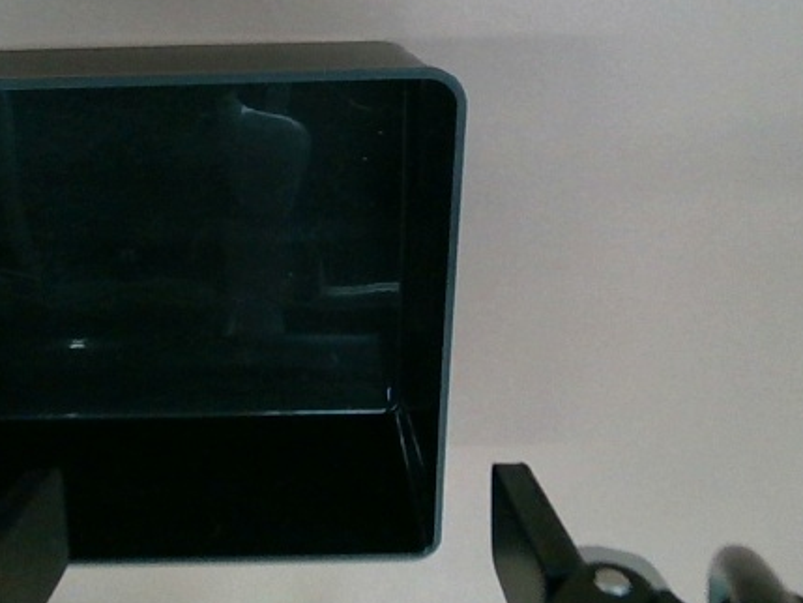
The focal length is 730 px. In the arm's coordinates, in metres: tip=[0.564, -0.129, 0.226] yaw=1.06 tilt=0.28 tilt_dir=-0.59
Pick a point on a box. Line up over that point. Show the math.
Box: at (145, 270)
Where the gripper would land: (311, 152)
Error right in the picture ≈ -0.094 m
Error up in the picture ≈ -0.070 m
Picture right, in the arm's axes = (cos(yaw), sin(yaw)) = (cos(1.06), sin(1.06)) = (0.489, 0.872)
Picture up, in the arm's axes = (-sin(yaw), cos(yaw)) = (-0.872, 0.489)
Move = error right * picture right + error up * picture up = -0.094 * (0.489, 0.872) + (-0.070) * (-0.872, 0.489) = (0.015, -0.116) m
New position = tip + move = (0.564, -0.129) + (0.015, -0.116) = (0.579, -0.245) m
Length of the move = sqrt(0.015^2 + (-0.116)^2) = 0.117 m
Lined up before the move (within 0.02 m)? 0.117 >= 0.02, so no
